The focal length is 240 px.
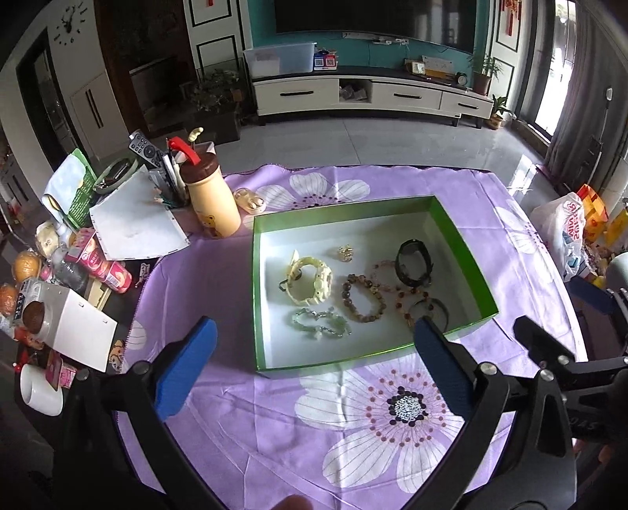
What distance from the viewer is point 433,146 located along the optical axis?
4.717 feet

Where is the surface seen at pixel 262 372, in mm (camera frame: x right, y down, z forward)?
(-49, 118, 205)

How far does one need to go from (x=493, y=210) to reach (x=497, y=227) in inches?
2.22

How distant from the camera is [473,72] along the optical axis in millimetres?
1389

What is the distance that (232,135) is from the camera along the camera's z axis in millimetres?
1504

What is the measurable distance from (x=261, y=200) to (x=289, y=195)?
0.059 metres

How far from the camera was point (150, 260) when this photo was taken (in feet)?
1.228

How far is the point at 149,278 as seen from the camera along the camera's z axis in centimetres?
34.2

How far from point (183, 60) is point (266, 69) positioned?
2219 mm

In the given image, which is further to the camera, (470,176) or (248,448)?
(470,176)

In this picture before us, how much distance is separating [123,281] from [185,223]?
0.162 metres

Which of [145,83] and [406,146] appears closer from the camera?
[406,146]

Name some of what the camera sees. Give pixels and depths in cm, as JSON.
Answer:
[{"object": "green box", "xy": [463, 251], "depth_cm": 28.1}, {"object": "purple cloth", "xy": [275, 412], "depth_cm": 23.0}, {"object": "bottle", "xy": [210, 200], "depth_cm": 33.7}]

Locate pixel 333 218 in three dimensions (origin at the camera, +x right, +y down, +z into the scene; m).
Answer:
(0.028, -0.044, 0.345)

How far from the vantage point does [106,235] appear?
0.277 meters

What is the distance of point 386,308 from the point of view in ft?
0.998

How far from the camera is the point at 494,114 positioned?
5.314ft

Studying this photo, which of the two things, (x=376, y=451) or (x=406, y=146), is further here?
(x=406, y=146)
